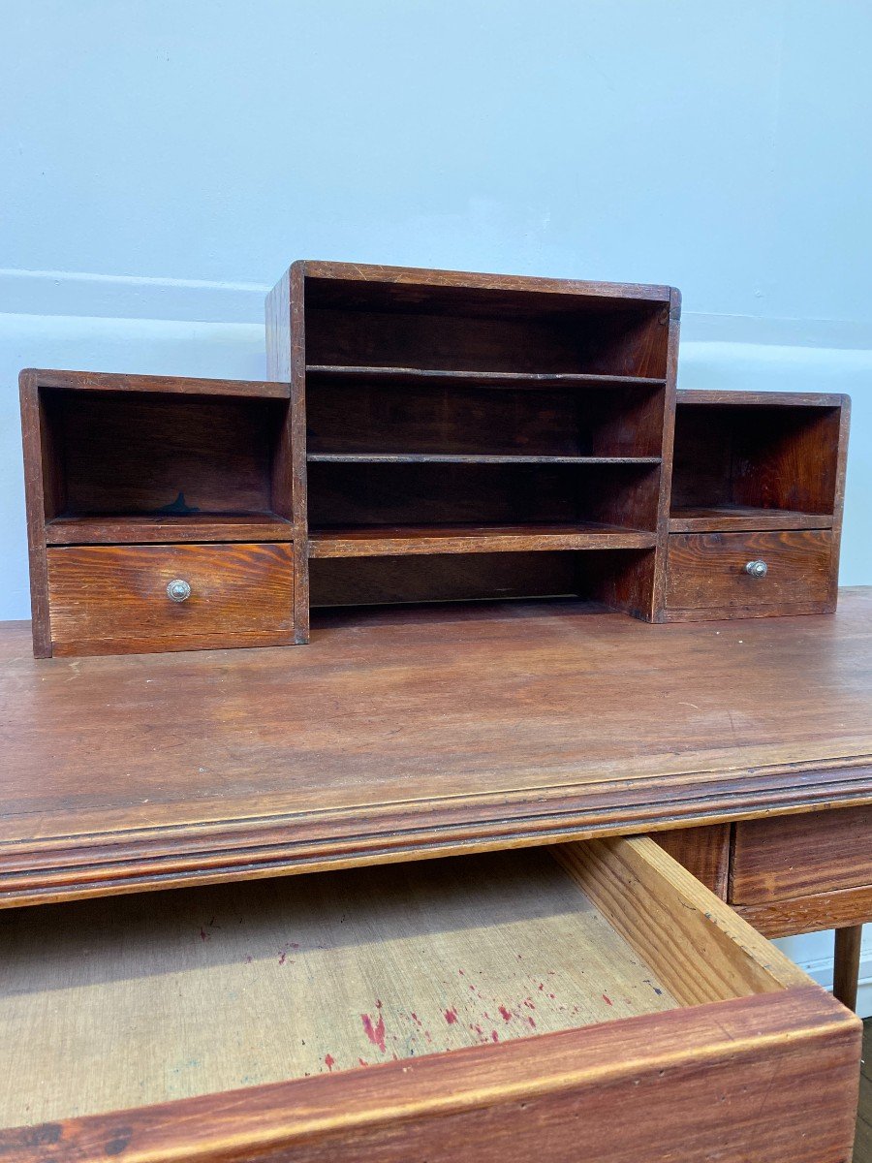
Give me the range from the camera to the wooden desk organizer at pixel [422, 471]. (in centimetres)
123.4

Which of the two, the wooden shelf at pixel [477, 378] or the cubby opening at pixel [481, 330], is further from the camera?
cubby opening

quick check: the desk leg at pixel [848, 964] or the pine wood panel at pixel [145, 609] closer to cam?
pine wood panel

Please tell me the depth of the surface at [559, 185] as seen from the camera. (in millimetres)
1273

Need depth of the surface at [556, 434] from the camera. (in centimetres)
126.0

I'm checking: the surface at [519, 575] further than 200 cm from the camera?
no

